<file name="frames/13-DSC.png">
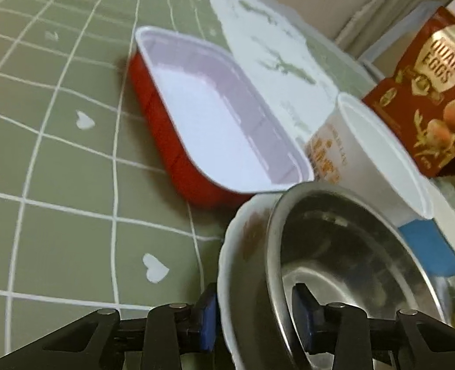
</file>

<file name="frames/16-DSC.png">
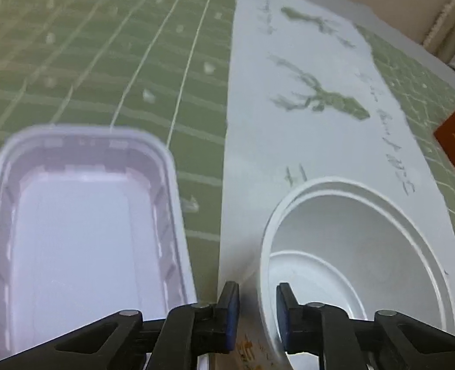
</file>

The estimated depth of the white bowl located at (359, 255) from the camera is 19.4 cm.
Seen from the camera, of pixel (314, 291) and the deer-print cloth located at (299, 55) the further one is the deer-print cloth located at (299, 55).
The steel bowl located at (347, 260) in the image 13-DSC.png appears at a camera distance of 20.4 cm.
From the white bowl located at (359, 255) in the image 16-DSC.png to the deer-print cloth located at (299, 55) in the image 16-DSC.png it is 36.7 cm.
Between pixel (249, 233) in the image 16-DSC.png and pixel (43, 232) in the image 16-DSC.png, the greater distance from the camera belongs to pixel (249, 233) in the image 16-DSC.png.
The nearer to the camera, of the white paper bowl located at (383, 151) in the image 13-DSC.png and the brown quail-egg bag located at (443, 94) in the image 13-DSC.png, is the white paper bowl.
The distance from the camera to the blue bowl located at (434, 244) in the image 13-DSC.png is 31.9 cm.
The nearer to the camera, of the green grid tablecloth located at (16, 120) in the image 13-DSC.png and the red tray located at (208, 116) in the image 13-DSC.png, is the green grid tablecloth.
